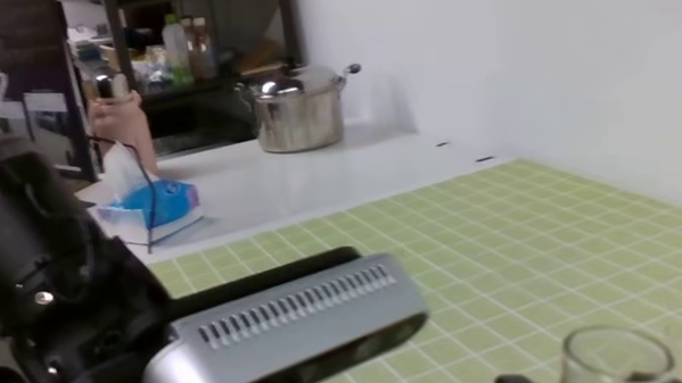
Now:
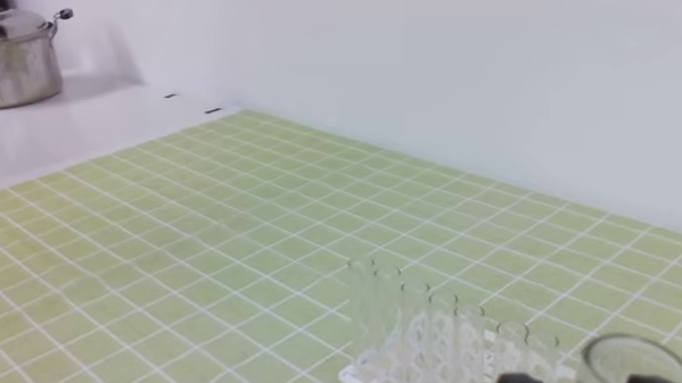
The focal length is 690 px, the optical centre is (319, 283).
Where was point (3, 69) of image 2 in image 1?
[298, 118]
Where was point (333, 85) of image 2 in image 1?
[620, 138]
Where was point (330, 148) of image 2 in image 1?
[613, 202]
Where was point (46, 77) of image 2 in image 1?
[331, 126]
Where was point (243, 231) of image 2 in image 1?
[516, 281]
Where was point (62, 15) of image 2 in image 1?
[351, 69]
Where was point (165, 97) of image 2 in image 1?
[437, 145]
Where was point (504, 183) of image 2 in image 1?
out of view
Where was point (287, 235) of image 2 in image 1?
[564, 290]
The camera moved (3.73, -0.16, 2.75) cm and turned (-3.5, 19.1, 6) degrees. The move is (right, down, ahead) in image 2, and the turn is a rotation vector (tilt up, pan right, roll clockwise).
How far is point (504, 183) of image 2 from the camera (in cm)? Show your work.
Match in image 1: out of view, so can't triangulate
Depth: about 87.0 cm
